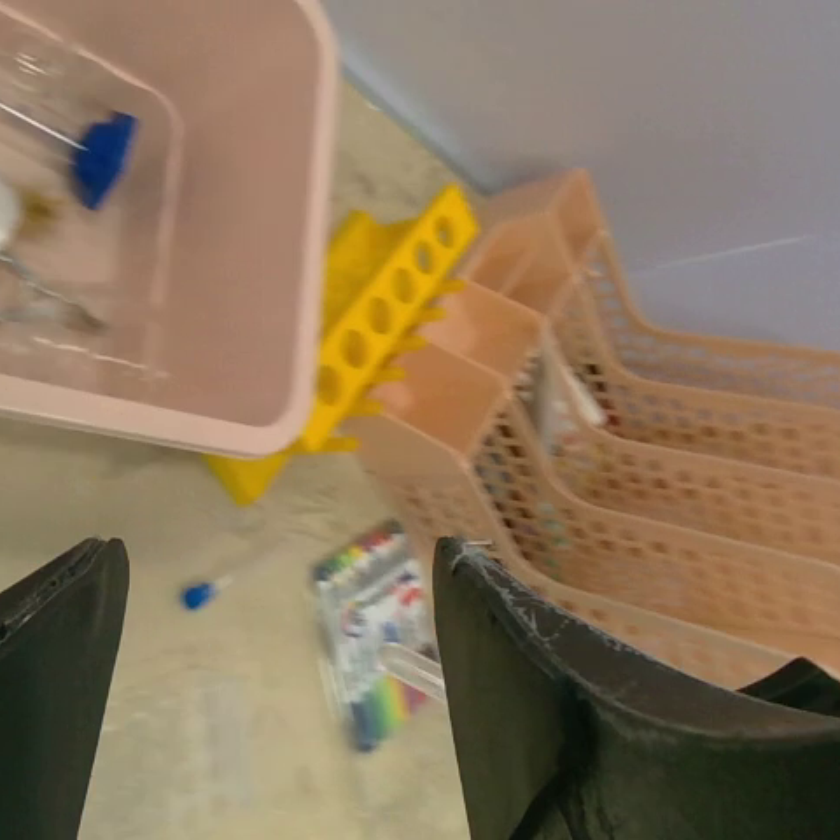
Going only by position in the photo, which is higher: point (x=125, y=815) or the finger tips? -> The finger tips.
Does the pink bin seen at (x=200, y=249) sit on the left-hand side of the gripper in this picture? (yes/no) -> Yes.
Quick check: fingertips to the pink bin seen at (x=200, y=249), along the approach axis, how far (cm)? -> 22 centimetres.
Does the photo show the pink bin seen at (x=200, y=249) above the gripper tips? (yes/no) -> Yes.
